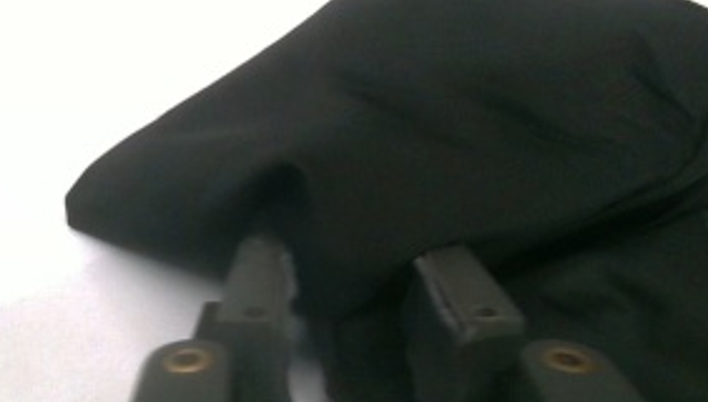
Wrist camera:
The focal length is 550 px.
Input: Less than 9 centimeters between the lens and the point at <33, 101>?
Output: No
